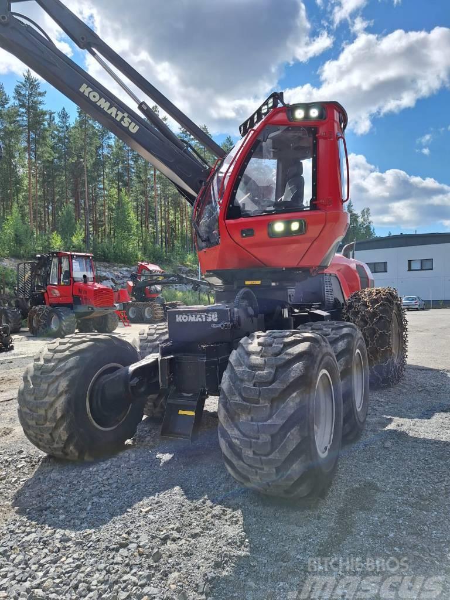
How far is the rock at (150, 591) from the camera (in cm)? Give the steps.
Edge pixels: (143, 589), (159, 593)
Physical size ~ 8.6 cm
Size in pixels = sqrt((159 - 143)**2 + (593 - 589)**2) = 16 px
Focal length ~ 430 px
Distance = focal length * physical size / size in pixels = 430 * 8.6 / 16 = 231.1 cm
